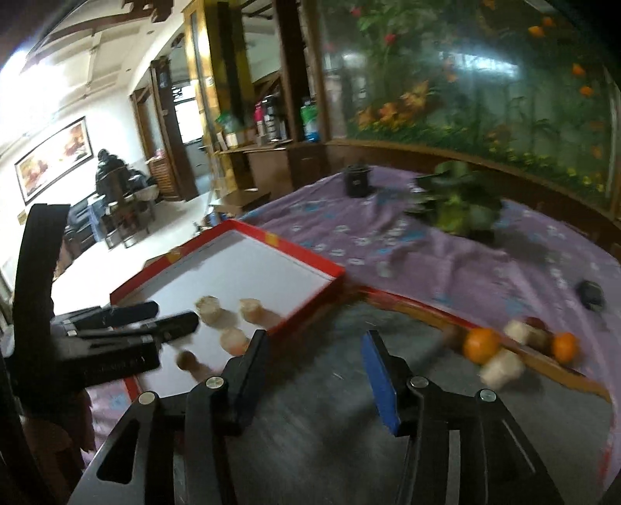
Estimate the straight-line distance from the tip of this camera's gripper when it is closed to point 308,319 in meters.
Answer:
0.106

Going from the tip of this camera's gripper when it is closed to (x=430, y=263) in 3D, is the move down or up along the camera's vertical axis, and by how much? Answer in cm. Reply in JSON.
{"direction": "up", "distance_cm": 5.4}

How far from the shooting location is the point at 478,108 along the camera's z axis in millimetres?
745

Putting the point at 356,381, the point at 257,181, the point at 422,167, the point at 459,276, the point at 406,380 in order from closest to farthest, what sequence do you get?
the point at 406,380, the point at 356,381, the point at 459,276, the point at 422,167, the point at 257,181

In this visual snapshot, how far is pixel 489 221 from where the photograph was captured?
25.7cm

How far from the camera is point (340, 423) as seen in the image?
0.507ft

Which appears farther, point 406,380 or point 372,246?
point 372,246

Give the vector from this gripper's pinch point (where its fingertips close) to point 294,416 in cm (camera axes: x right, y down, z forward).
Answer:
(-1.6, 7.3, 3.5)

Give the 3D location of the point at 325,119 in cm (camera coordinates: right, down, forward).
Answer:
(7.4, -96.5, 125.0)

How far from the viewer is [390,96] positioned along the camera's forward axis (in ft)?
3.190

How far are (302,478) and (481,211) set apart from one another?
0.364m

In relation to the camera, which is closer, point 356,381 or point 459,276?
point 356,381

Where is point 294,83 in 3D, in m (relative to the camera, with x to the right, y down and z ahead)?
(-0.124, -1.281, 1.206)

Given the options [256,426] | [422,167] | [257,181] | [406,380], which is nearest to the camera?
[406,380]

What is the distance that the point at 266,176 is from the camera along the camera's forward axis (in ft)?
5.256

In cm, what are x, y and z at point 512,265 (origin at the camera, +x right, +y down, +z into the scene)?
(28.7, -1.6, 25.7)

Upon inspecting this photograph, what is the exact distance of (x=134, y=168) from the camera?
3.325 metres

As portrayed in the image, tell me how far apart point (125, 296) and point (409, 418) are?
0.416 m

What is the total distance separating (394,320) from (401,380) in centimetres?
15.1

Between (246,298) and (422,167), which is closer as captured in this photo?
(246,298)

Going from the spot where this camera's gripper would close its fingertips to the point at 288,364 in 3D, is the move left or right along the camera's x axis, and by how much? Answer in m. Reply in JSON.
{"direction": "left", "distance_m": 0.023}

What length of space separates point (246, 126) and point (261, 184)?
2.092ft

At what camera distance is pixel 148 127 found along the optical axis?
3.065 m

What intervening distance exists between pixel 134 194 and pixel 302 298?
3.077 meters

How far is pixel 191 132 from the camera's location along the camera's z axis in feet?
11.073

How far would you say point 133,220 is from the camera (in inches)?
98.19
